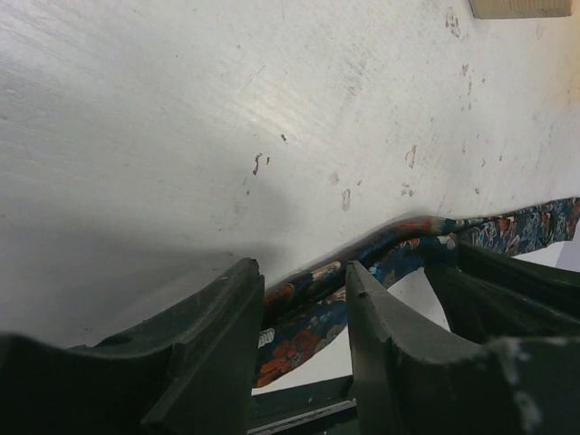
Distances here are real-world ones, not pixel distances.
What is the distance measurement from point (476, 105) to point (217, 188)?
214 mm

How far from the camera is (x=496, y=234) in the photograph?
349 mm

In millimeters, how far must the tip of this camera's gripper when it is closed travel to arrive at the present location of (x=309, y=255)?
46

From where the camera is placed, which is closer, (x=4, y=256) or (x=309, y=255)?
(x=4, y=256)

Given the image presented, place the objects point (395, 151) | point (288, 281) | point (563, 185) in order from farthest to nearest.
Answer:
point (563, 185) → point (395, 151) → point (288, 281)

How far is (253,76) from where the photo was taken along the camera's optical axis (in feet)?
0.47

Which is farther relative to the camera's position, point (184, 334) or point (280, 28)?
point (280, 28)

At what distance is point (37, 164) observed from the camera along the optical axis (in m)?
0.11

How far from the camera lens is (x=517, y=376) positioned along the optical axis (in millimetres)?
30

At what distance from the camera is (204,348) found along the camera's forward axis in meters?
0.08

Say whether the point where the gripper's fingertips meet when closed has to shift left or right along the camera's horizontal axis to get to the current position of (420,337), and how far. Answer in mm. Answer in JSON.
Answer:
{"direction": "right", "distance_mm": 21}

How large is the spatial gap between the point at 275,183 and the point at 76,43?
0.278ft

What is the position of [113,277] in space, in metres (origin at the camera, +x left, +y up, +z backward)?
(0.057, -0.020, -0.131)

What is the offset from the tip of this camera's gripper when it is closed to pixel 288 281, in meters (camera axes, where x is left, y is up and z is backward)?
(0.005, -0.012, -0.038)

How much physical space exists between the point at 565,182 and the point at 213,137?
22.95 inches

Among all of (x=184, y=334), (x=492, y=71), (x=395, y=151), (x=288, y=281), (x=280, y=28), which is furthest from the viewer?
(x=492, y=71)

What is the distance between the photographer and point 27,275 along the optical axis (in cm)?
11.4

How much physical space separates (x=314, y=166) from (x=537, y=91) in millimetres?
298

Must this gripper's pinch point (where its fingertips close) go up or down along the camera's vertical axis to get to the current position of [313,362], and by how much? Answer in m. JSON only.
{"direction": "down", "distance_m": 0.066}

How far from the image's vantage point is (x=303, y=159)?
17.3 cm

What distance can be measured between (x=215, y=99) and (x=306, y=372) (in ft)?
0.53

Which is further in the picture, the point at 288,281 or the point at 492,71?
the point at 492,71

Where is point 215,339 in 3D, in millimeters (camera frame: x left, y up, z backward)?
(16, -26, -85)

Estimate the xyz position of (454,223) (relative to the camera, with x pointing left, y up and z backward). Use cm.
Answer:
(-12.4, -0.4, -28.8)

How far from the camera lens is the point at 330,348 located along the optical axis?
234mm

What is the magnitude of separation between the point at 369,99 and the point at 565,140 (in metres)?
0.42

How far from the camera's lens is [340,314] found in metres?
0.20
